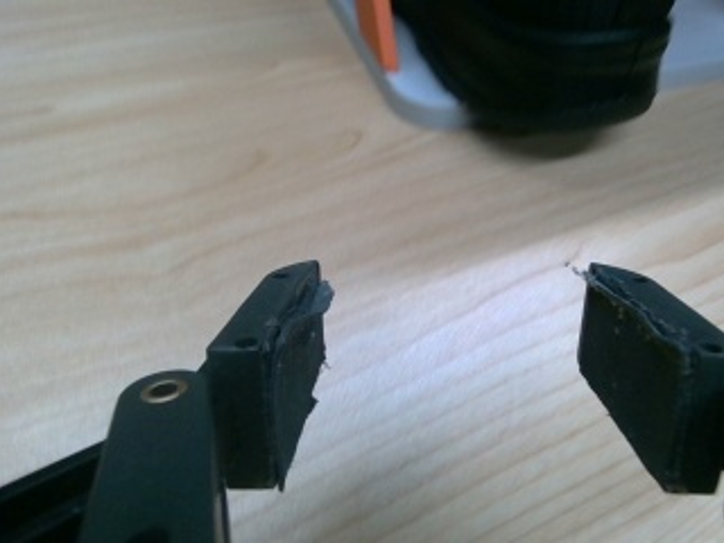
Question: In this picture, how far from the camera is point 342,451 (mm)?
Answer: 138 mm from the camera.

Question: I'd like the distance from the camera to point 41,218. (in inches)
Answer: I'd say 7.3 in.

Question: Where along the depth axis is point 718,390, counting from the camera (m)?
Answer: 0.065 m, roughly.

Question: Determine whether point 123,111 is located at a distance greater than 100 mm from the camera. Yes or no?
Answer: Yes

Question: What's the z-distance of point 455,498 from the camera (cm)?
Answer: That's 13.0 cm.

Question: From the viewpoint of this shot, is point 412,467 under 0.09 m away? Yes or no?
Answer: No

